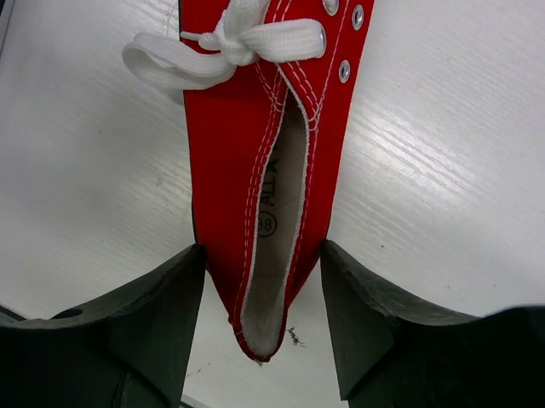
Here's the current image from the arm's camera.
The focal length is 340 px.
Input: Give the pixel coordinates of the red sneaker. Answer unknown if you can't see it.
Output: [272, 127]
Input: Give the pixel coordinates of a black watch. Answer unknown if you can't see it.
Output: unknown
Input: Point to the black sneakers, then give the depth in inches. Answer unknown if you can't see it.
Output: unknown
